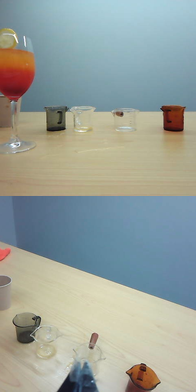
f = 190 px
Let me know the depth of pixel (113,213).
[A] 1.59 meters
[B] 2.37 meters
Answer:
[A]
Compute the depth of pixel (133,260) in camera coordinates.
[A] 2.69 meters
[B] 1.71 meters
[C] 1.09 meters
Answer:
[B]
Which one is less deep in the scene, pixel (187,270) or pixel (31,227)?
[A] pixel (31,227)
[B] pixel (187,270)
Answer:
[B]
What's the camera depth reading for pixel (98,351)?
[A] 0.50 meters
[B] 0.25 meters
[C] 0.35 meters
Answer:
[A]
